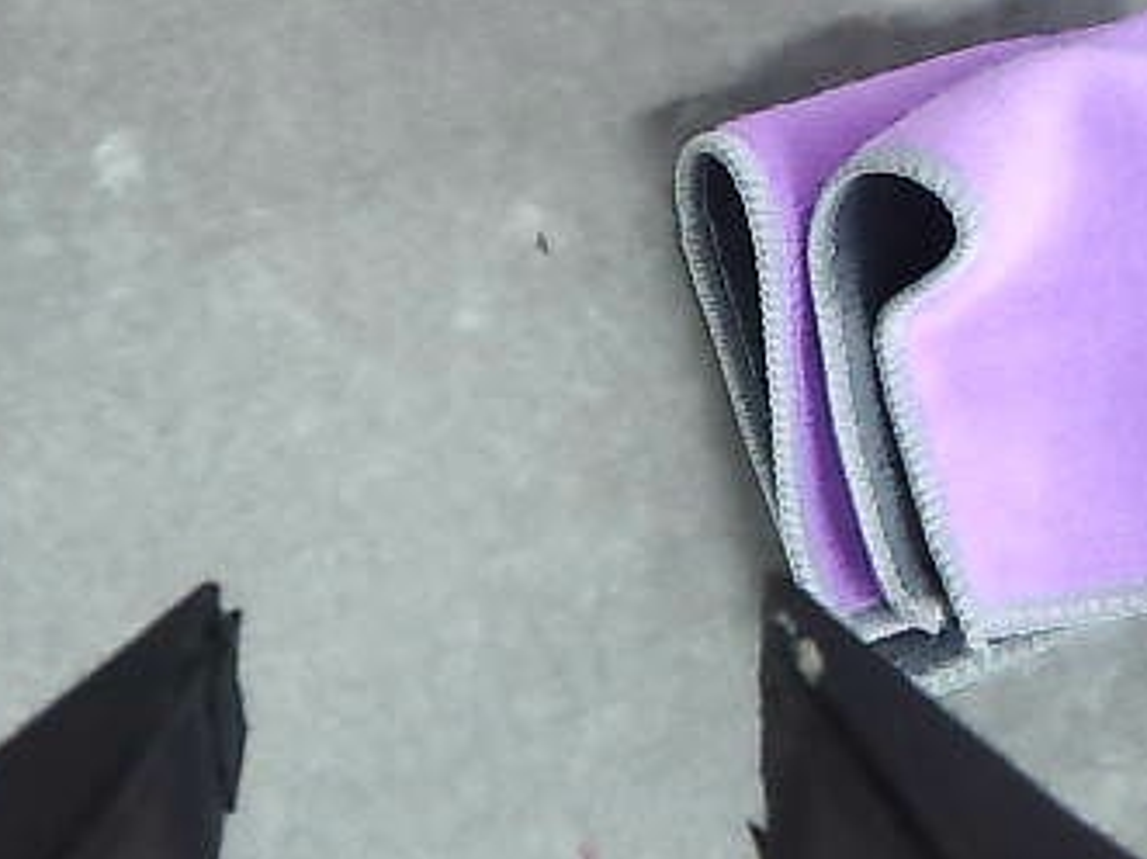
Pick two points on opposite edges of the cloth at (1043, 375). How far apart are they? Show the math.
Real span ≈ 11.8 cm
Opposite edges: (955, 52), (1108, 614)
Span in pixels = √((1108 − 955)² + (614 − 52)²) = 582 px
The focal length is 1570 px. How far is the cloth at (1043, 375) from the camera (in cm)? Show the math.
Depth = focal length × real span / span in pixels = 1570 × 11.8 / 582 = 31.8 cm
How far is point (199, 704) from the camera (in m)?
0.10
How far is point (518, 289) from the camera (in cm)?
30.1
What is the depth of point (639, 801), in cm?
29.7
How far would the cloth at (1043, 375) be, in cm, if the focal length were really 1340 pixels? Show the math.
Depth = focal length × real span / span in pixels = 1340 × 11.8 / 582 = 27.2 cm
